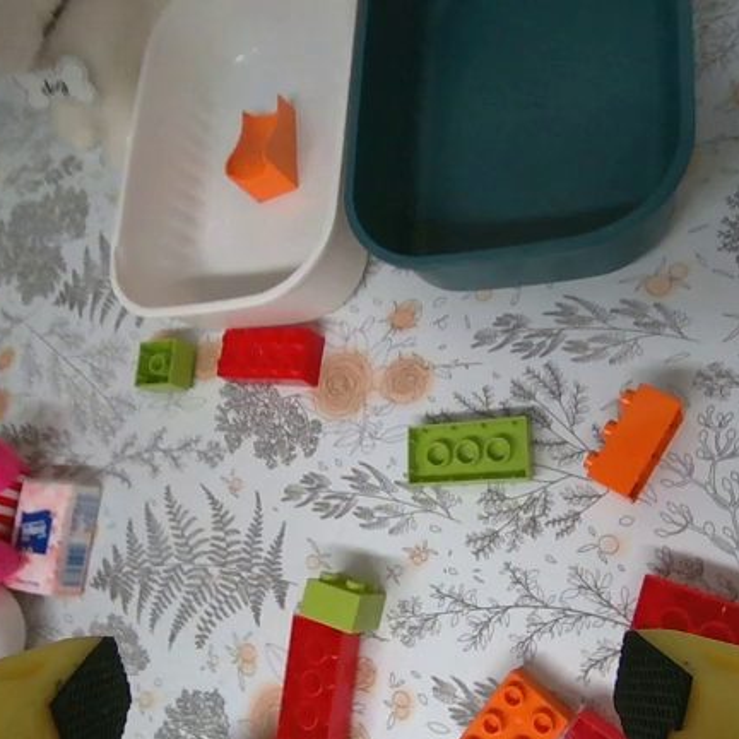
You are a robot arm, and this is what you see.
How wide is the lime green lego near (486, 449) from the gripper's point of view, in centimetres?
3.1 centimeters
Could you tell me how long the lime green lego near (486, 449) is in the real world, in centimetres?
6.4 centimeters
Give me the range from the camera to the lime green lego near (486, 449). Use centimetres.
33.8 centimeters
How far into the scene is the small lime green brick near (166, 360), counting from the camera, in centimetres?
43.7 centimeters
